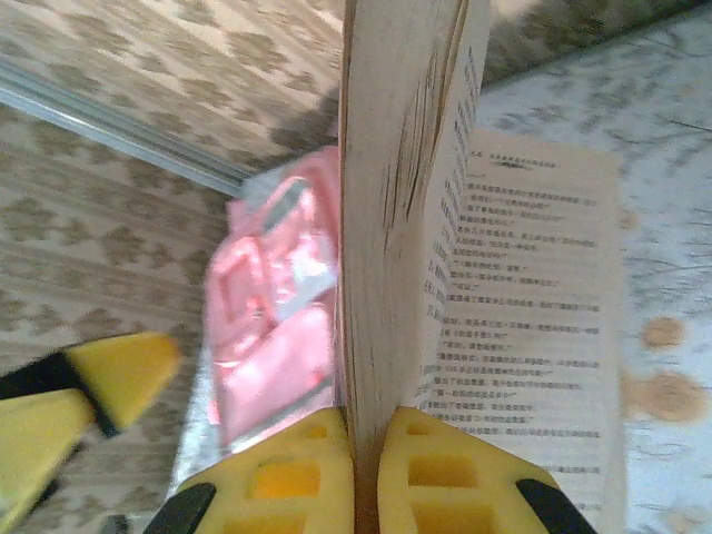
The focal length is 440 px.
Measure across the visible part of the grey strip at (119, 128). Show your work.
True size ≈ 5.6 cm
Edge pixels: (112, 147), (125, 116)
Apparent size = √((125 - 112)² + (147 - 116)²) = 34 px
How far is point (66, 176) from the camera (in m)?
0.679
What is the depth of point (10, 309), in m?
0.629
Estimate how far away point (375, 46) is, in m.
0.076
